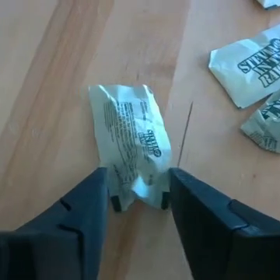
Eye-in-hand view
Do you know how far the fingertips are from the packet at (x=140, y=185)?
Around 0.8 centimeters, I'd say.
